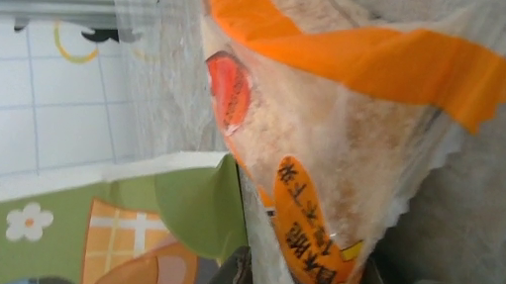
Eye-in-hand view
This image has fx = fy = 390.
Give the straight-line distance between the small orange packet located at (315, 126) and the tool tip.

about 1.6 inches

